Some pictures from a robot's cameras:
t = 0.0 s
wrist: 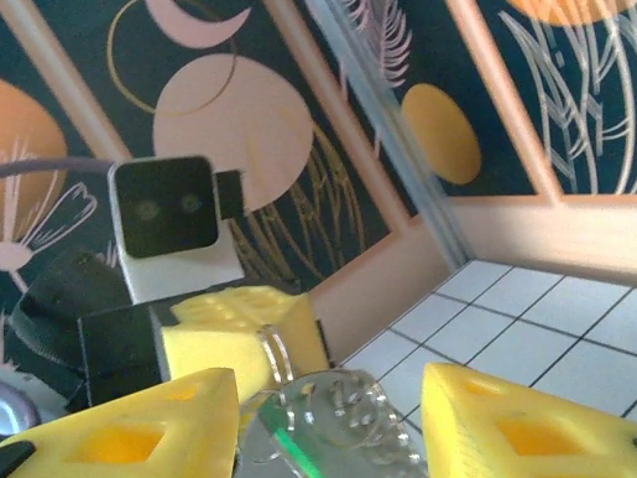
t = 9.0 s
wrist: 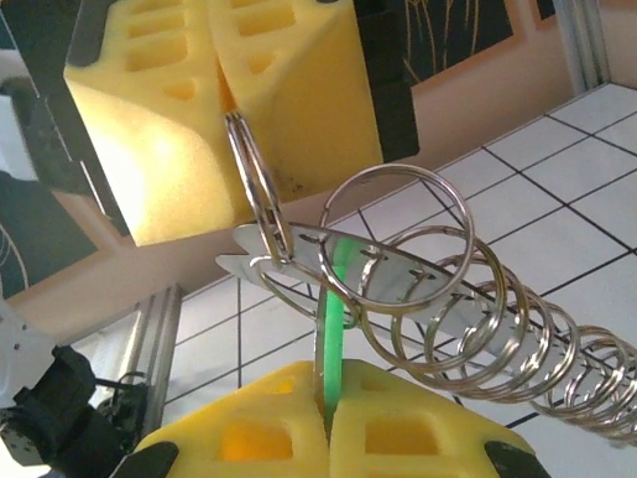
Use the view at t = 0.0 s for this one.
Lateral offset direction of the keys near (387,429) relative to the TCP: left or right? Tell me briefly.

Right!

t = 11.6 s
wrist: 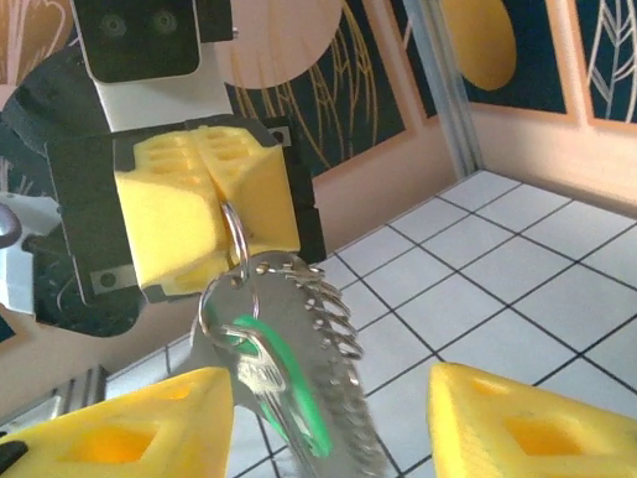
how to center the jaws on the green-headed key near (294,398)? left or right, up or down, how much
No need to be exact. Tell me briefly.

Approximately 1 cm to the left and 3 cm down.

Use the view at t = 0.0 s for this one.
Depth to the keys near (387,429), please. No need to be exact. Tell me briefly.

13 cm from the camera.

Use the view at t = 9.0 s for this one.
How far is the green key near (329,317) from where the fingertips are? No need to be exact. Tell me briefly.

Around 2 cm to the green key near (329,317).

